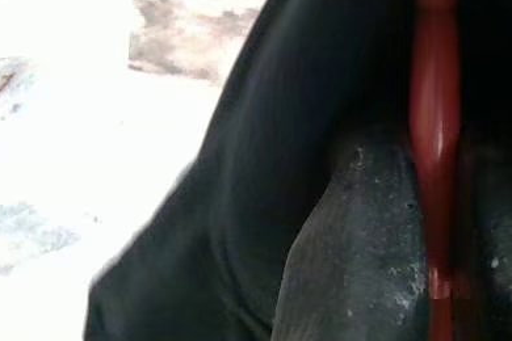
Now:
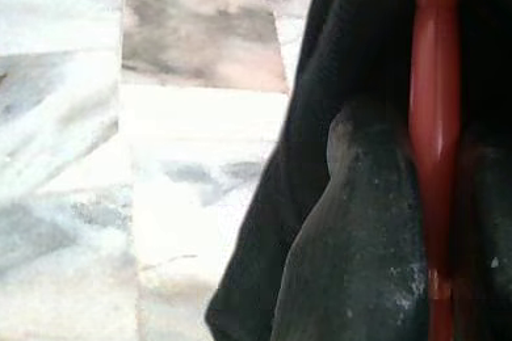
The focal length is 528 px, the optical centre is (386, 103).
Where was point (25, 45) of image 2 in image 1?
[33, 44]
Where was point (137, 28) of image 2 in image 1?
[143, 29]
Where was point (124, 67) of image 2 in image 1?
[130, 67]
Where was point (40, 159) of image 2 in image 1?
[46, 157]
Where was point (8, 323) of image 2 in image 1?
[12, 320]
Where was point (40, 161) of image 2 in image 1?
[45, 160]
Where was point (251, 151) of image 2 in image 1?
hidden
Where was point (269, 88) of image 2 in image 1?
hidden
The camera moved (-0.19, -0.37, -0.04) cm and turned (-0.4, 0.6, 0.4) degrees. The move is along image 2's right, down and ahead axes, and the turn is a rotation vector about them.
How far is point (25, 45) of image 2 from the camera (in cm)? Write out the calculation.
Same point in image 1: (33, 44)
Lens distortion: small
With the camera's turn undone = (33, 44) rotated by (0.4, -0.6, -0.4) degrees = (24, 42)
Parallax in y = 42 - 45 = -3 px, too small to triangulate
Depth ≈ 95.5 cm
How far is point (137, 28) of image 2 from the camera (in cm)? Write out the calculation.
Same point in image 1: (143, 29)
Lens distortion: small
With the camera's turn undone = (143, 29) rotated by (0.4, -0.6, -0.4) degrees = (135, 27)
Parallax in x = 135 - 137 = -2 px, too small to triangulate
Depth ≈ 103.2 cm
